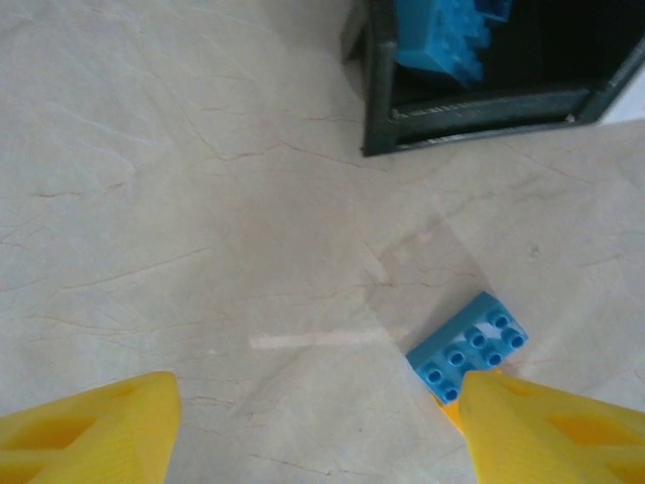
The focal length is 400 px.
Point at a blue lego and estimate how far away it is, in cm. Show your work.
Location: (478, 338)
Edge pixels: (425, 382), (509, 313)
Size in the image = √((509 - 425)² + (382 - 313)²) = 109 px
Actual size ≈ 6.1 cm
Distance from the camera = focal length × actual size / size in the image = 400 × 6.1 / 109 = 22.4 cm
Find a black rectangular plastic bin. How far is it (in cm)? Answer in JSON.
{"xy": [565, 55], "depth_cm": 19.3}
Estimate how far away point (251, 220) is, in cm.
22.4
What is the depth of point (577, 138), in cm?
22.7
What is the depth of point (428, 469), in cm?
26.2
